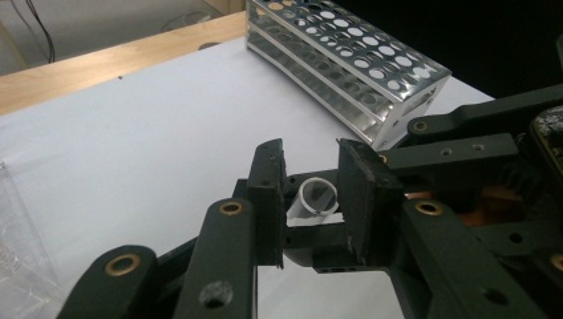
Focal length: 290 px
Which sits closer to the camera, the spot at pixel (314, 231) or the spot at pixel (177, 52), in this frame? -> It's the spot at pixel (314, 231).
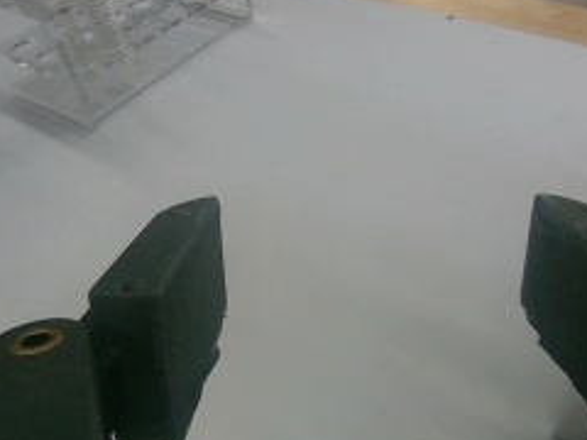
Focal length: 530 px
Which sits closer to the camera, the spot at pixel (470, 397) or the spot at pixel (284, 216), in this frame? -> It's the spot at pixel (470, 397).
